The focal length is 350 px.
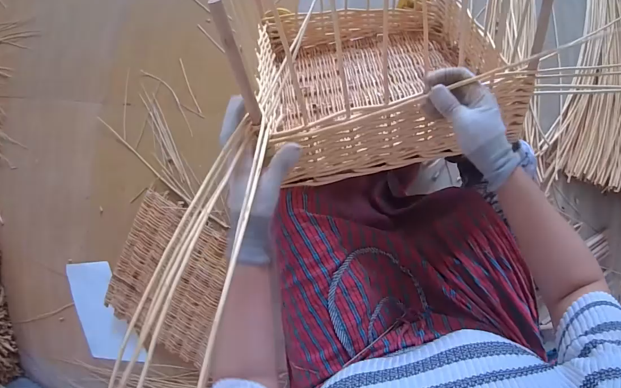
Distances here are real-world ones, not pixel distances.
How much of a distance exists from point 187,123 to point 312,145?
0.574 meters

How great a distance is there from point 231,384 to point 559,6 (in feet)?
4.289

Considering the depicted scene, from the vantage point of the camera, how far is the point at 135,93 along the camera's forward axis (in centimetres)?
93.7

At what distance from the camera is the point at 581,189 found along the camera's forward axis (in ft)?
2.707

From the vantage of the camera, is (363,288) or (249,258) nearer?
(249,258)

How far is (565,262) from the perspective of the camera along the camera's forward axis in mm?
343

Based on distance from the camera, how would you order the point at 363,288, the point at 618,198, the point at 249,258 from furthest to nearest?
the point at 618,198 > the point at 363,288 > the point at 249,258

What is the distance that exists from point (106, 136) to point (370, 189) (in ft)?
2.662

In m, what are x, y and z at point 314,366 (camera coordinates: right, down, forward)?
(0.002, 0.280, 0.514)

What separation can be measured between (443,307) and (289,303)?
0.265 meters

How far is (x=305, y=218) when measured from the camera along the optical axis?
0.508 m

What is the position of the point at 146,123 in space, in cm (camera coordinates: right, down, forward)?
(-48.6, -19.3, 93.5)

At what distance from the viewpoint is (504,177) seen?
1.189 feet

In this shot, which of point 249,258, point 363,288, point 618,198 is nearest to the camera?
point 249,258

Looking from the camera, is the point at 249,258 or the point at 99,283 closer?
the point at 249,258

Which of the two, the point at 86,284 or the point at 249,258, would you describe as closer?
the point at 249,258

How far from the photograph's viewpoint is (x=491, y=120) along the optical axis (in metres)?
0.370

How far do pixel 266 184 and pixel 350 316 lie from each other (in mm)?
247

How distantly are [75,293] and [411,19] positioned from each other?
1276 millimetres

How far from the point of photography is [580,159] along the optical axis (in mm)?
792

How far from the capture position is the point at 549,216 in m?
0.351

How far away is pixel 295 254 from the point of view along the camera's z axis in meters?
0.514

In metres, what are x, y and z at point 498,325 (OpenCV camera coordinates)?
(0.293, 0.222, 0.477)
